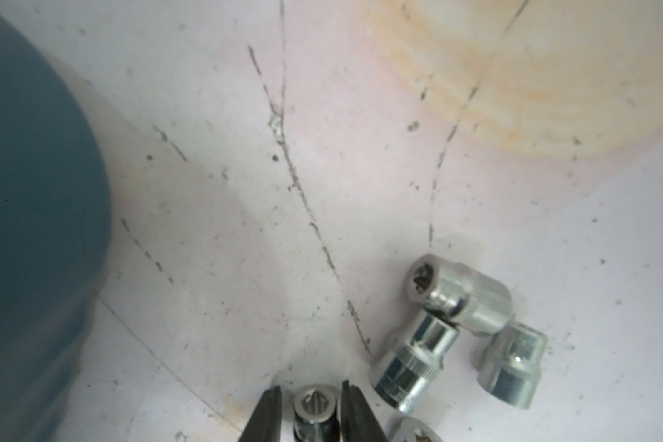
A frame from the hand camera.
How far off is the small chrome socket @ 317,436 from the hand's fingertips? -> About 10 millimeters.
